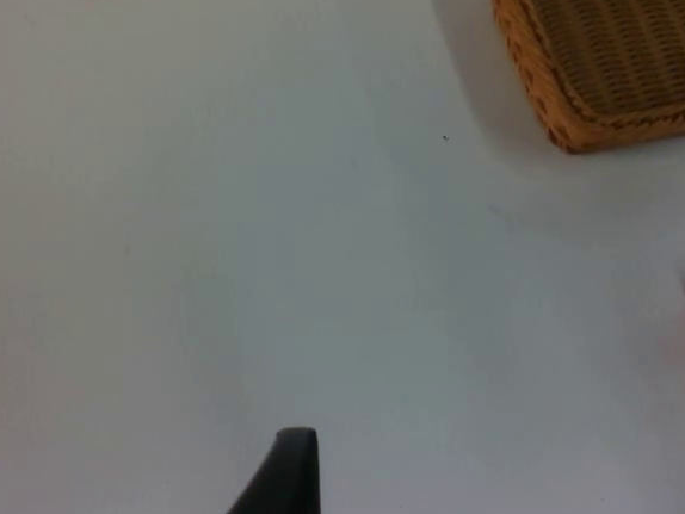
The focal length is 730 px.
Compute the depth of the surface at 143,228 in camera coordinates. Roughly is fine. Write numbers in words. forty-three centimetres
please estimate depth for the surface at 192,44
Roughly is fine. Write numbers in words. forty-nine centimetres
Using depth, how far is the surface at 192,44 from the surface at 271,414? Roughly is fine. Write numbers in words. twenty-five centimetres
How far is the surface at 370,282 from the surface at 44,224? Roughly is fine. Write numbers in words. nineteen centimetres
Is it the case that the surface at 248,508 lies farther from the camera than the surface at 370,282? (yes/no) no
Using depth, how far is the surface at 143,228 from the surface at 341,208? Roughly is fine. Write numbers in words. twelve centimetres
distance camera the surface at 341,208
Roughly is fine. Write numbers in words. forty-five centimetres
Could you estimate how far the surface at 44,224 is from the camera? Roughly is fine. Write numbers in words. forty-two centimetres
